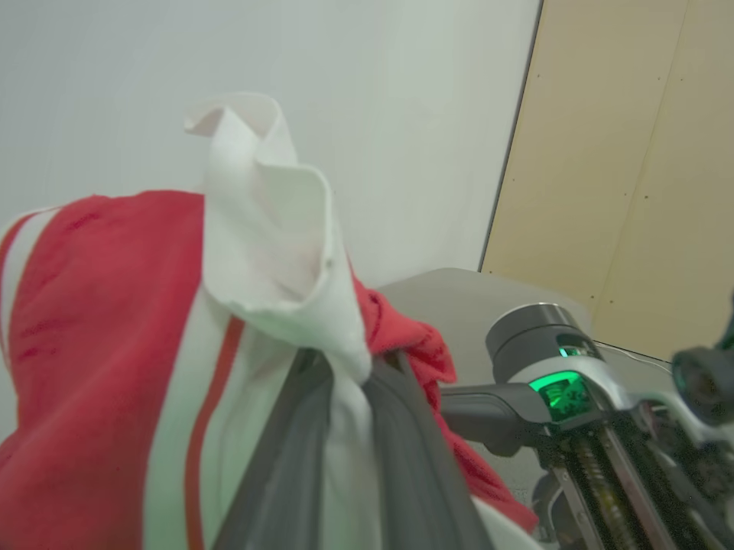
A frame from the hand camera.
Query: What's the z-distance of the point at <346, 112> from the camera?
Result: Approximately 765 mm
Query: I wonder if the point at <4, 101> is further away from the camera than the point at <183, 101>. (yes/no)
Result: No
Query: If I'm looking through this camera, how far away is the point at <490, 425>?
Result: Approximately 140 mm
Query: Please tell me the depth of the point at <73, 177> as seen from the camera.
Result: Approximately 422 mm
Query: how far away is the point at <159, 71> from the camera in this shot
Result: Approximately 466 mm
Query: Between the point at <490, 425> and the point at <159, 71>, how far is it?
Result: Approximately 559 mm
